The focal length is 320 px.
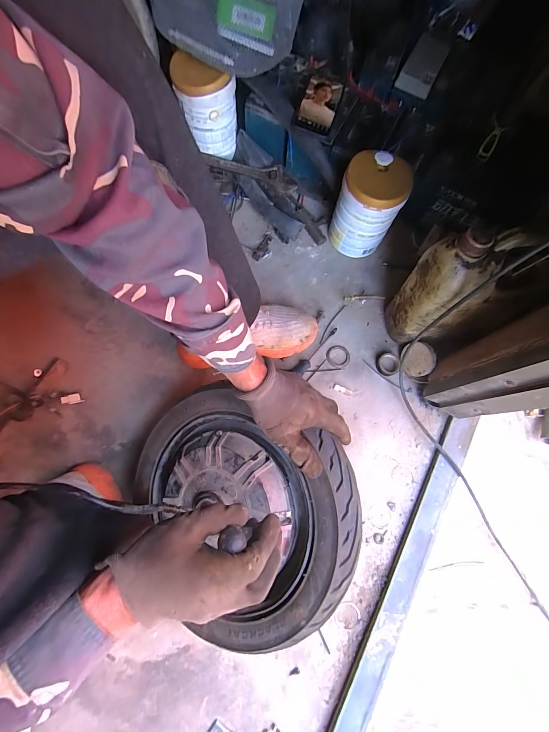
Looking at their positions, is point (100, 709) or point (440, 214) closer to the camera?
point (100, 709)

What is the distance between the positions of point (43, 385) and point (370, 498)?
0.663 metres

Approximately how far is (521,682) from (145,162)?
1004mm

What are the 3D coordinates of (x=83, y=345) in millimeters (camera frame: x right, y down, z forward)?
(-395, -42, 656)

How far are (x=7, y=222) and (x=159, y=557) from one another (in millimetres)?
282

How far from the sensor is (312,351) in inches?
26.25

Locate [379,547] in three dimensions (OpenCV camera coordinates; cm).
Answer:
(18.9, 32.8, 57.5)

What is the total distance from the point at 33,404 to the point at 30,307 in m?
0.241

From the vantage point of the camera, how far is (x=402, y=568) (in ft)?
1.803

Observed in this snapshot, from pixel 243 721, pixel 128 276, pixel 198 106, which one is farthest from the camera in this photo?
pixel 198 106

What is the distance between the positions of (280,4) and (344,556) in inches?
34.23

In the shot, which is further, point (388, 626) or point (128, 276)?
point (388, 626)

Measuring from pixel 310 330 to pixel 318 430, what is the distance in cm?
26.6

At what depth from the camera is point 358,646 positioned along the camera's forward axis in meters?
0.531

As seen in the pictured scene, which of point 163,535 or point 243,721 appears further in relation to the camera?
point 243,721

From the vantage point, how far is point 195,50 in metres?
0.599

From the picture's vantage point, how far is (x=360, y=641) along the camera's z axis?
53.3 cm

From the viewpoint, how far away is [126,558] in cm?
28.0

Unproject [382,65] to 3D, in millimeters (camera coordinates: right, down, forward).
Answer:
(225, -626, 661)

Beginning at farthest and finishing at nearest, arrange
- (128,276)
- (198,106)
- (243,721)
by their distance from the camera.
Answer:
1. (198,106)
2. (243,721)
3. (128,276)

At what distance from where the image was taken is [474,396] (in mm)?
507

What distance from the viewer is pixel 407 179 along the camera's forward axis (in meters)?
0.578

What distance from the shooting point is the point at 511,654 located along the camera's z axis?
0.593 m
